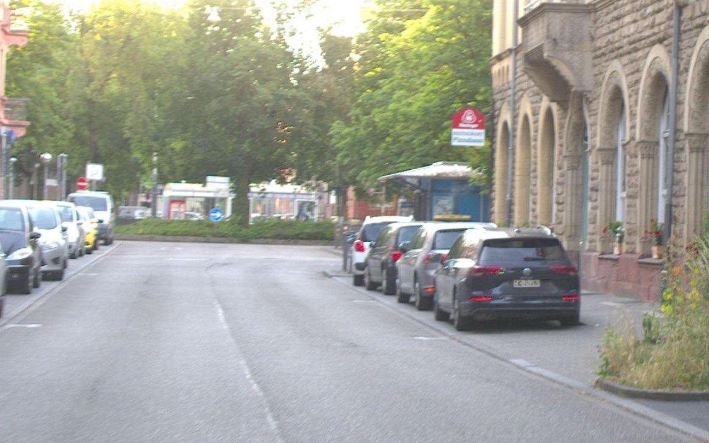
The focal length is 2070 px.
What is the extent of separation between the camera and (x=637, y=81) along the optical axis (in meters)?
36.7

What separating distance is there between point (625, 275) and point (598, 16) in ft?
16.6

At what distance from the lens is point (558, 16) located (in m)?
39.6

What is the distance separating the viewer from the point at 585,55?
38790 mm

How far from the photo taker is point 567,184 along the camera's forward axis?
44.5 meters

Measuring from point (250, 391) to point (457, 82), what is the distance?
51507mm

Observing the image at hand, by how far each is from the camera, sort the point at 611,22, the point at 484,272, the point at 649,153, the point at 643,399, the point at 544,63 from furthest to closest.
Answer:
the point at 544,63
the point at 611,22
the point at 649,153
the point at 484,272
the point at 643,399

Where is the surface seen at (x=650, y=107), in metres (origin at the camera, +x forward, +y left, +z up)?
(35.45, -5.06, 1.93)

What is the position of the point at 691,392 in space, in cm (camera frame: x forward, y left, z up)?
(1785, -291, -147)

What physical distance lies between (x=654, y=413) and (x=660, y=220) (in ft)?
59.2

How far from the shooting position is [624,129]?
124ft

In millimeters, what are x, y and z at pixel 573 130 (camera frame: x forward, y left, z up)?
(44304, -4678, 1938)

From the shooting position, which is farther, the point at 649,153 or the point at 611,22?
the point at 611,22

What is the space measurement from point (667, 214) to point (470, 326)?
631 centimetres

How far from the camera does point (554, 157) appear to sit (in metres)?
45.1

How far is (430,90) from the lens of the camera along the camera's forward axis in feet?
258

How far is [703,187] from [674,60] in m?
2.91

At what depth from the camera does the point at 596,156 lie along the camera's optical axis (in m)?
41.2

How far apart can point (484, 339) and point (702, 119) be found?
6844 millimetres

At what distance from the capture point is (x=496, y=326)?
96.1ft

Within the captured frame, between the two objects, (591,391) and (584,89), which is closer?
(591,391)

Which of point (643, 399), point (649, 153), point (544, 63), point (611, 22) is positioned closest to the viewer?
point (643, 399)

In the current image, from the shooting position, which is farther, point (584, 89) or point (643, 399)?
point (584, 89)
